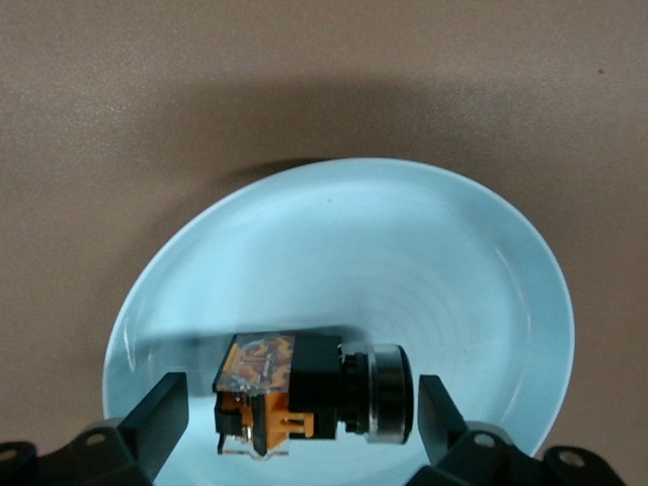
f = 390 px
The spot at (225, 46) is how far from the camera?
About 12.5 centimetres from the camera.

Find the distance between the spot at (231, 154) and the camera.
It's about 13.6 centimetres away.

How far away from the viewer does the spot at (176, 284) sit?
I'd estimate 13.7 centimetres.

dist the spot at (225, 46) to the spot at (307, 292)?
I'd say 8.9 centimetres.

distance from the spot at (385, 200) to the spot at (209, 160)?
About 6.3 centimetres, straight-line.

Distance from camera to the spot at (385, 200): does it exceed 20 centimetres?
No

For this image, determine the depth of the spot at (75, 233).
It's roughly 13.5 centimetres from the lens.

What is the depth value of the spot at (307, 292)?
Looks like 15.0 centimetres.

